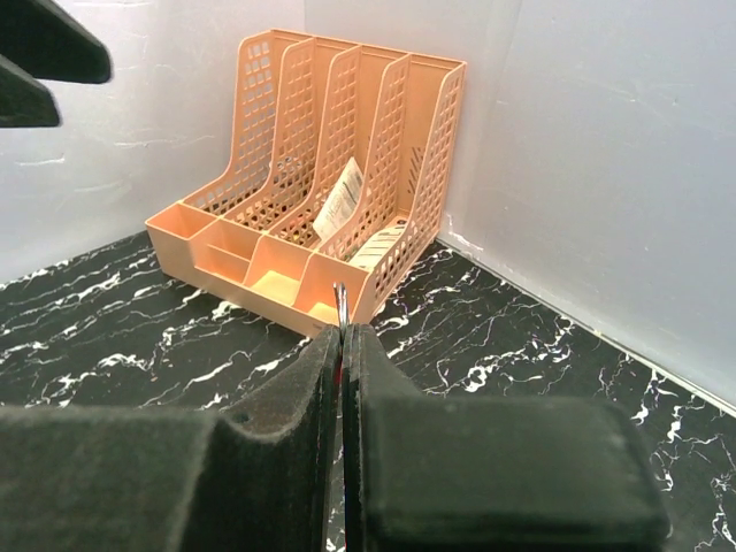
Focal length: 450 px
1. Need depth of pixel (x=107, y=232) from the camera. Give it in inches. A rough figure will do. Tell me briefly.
Depth: 29 inches.
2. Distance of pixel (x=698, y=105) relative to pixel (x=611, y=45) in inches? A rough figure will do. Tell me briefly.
Just about 4 inches.
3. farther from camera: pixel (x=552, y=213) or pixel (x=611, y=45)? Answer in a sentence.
It's pixel (x=552, y=213).
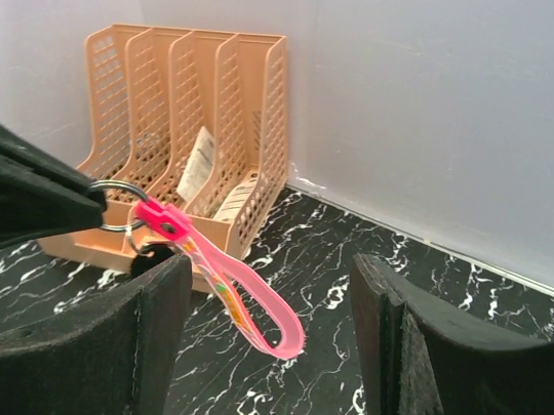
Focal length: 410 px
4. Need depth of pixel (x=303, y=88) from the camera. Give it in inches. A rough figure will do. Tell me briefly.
Depth: 27 inches.
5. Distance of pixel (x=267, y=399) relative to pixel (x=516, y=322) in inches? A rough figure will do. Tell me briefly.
Just about 14 inches.
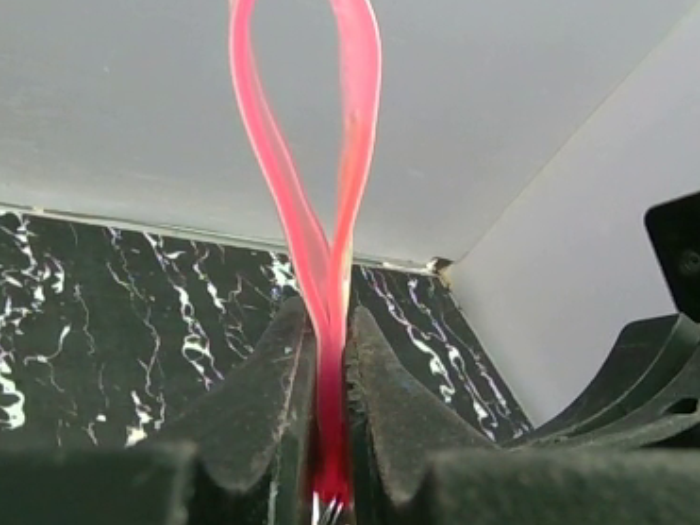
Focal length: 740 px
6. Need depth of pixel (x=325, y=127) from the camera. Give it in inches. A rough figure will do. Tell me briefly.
Depth: 28 inches.
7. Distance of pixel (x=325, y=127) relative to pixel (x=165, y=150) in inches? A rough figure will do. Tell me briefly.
Just about 6 inches.
